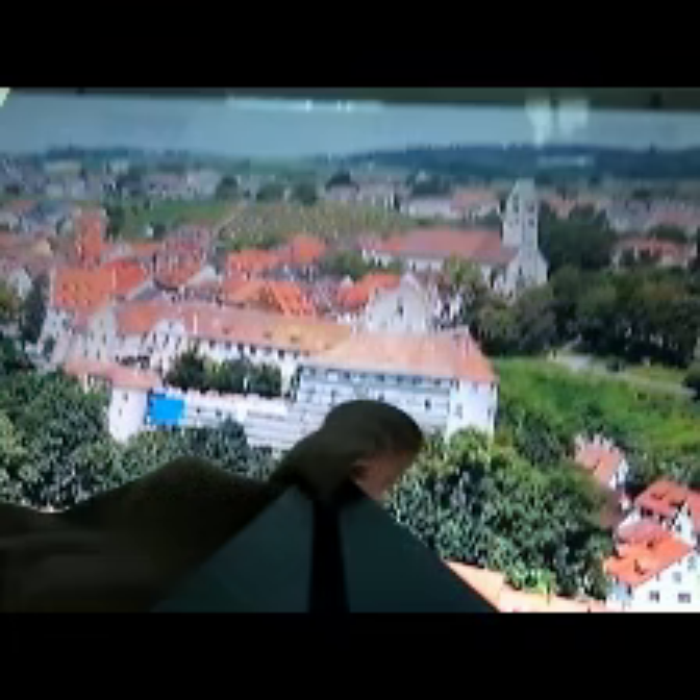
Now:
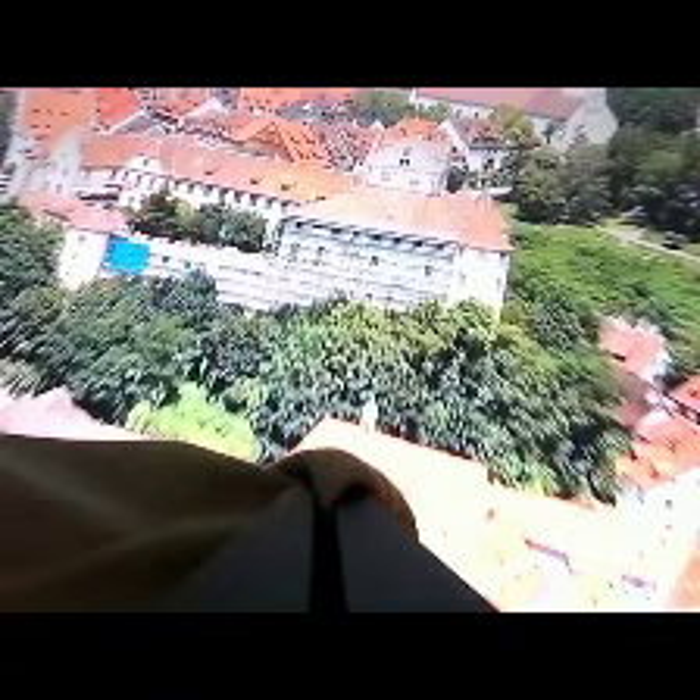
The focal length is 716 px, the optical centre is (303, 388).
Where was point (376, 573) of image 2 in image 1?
on the gripper
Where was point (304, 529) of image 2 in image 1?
on the gripper
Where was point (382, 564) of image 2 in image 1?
on the gripper
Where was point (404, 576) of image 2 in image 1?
on the gripper
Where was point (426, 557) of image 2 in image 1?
on the gripper
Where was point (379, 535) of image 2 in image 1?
on the gripper
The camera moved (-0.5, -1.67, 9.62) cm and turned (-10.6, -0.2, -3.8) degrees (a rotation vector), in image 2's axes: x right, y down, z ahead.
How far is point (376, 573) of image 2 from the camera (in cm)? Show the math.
In image 1: it moves with the camera, so can't triangulate
Depth by eye ≈ 11.4 cm
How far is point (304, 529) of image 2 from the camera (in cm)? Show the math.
In image 1: it moves with the camera, so can't triangulate
Depth by eye ≈ 13.0 cm
